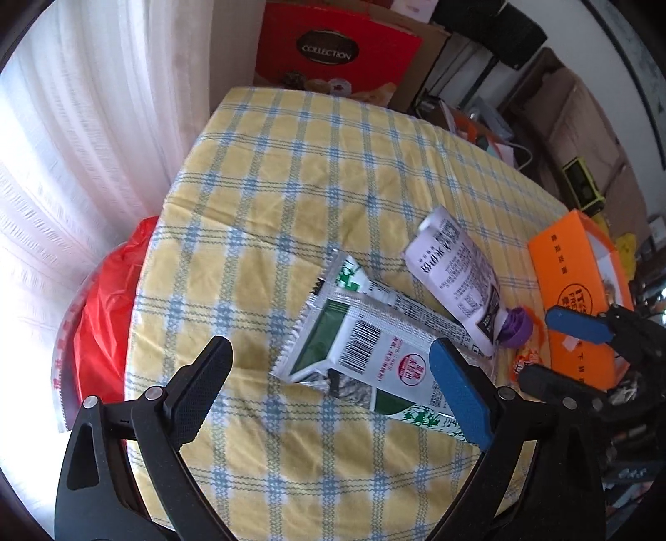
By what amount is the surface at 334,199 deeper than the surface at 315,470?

Approx. 66 mm.

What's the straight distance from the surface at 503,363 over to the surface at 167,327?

Approx. 228 mm.

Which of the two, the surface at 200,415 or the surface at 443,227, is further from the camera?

The surface at 443,227.

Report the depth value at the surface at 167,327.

Approx. 116 mm.

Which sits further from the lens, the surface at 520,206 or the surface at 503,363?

The surface at 520,206.

